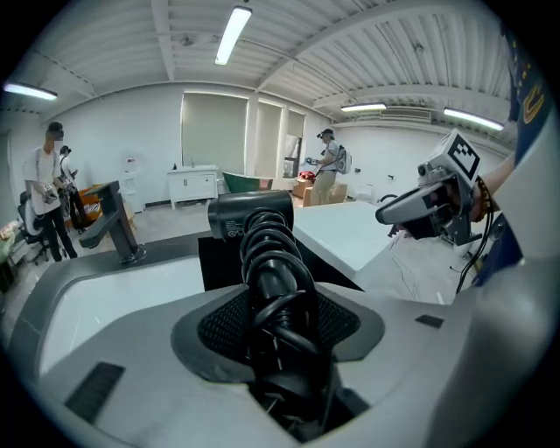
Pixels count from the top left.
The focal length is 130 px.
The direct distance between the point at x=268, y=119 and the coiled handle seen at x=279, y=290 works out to 4.13 m.
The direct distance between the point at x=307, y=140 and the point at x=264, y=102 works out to 1.79 m.
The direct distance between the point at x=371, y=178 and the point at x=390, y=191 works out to 0.76 m.
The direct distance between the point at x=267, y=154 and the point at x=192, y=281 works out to 3.89 m.
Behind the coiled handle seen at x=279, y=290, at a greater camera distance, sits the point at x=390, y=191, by 3.17 m.
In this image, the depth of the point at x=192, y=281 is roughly 0.23 m.
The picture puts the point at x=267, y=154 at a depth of 3.54 m.
